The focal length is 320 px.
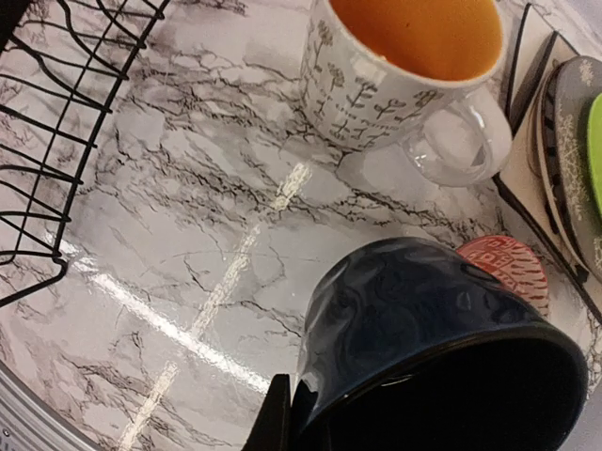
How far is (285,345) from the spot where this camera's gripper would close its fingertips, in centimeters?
13.0

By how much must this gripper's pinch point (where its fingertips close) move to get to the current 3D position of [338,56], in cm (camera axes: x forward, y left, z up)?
(2.4, -1.7, 11.8)

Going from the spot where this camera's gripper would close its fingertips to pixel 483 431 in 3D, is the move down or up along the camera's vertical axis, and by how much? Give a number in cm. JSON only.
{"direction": "down", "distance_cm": 3.7}

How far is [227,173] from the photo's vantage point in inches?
8.54

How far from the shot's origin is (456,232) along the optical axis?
22.7 centimetres

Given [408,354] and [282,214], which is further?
[282,214]

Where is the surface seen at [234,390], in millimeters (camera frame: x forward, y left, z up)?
(216, 43, -124)

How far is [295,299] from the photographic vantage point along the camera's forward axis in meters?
0.22

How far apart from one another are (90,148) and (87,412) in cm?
21.9

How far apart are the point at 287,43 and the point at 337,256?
0.16m

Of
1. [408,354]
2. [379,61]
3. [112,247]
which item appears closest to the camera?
[408,354]

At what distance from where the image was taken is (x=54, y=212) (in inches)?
8.18

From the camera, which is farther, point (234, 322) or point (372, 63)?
point (234, 322)

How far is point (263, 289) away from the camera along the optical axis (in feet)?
0.72

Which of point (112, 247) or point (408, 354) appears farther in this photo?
point (112, 247)

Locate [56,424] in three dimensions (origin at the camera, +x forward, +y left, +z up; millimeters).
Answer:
(203, 218, -186)

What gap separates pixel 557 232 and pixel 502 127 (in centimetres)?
14.2

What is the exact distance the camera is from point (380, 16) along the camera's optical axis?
0.17m

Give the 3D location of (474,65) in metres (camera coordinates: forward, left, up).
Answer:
(0.120, -0.083, 0.072)

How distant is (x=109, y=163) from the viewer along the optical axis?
0.694 ft

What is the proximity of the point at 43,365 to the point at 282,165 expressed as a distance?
26.6cm

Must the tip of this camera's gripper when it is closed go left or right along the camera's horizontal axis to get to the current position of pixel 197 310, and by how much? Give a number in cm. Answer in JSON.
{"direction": "left", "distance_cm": 6.8}

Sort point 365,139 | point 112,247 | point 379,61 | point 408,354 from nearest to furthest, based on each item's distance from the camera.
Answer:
point 408,354 → point 379,61 → point 365,139 → point 112,247

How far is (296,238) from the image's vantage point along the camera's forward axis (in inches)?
8.65

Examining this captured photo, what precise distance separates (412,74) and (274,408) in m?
0.11

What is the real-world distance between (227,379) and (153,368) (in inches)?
2.24

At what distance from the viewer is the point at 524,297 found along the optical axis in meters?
0.19
